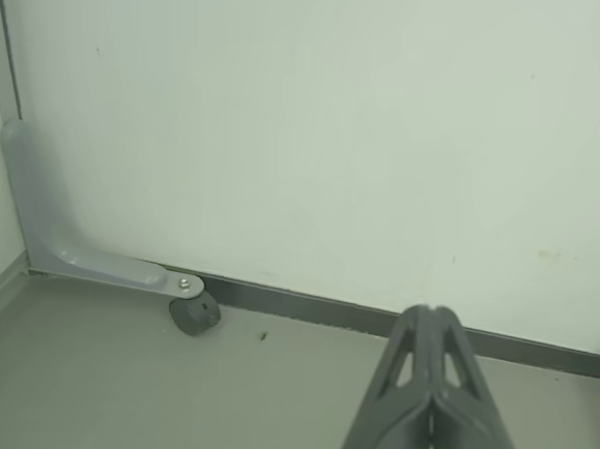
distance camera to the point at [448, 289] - 70.1 centimetres
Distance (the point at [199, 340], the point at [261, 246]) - 15.7 centimetres
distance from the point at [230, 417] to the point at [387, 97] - 42.6 centimetres
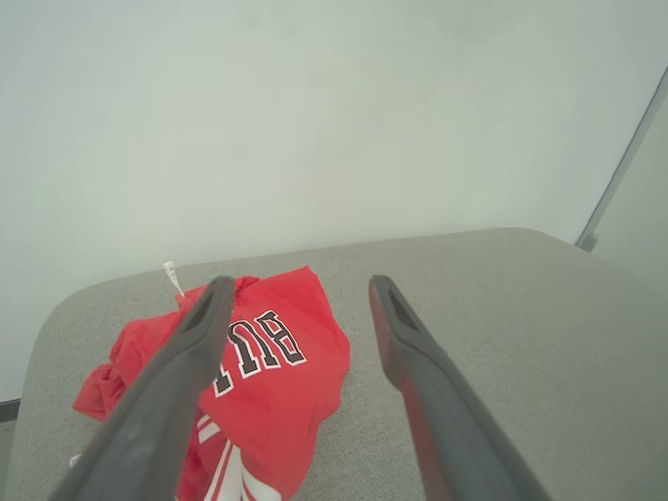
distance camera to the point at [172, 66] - 44.3 centimetres
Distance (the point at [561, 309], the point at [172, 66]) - 62.1 centimetres
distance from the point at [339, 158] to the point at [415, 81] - 17.0 centimetres
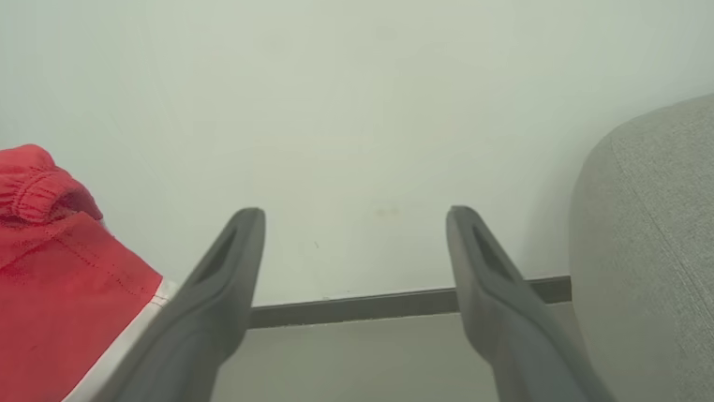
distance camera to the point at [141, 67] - 62.0 centimetres
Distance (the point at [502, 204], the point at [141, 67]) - 51.7 centimetres
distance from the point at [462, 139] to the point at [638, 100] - 20.1 centimetres
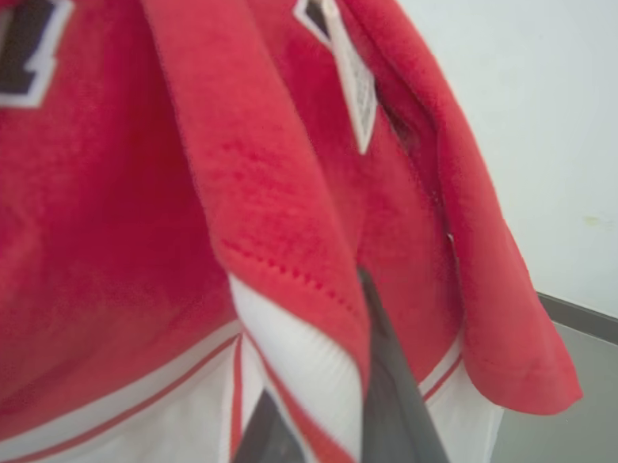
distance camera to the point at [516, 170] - 51.0 centimetres
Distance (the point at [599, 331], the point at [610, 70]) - 38.4 centimetres
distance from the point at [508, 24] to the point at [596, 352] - 48.1 centimetres
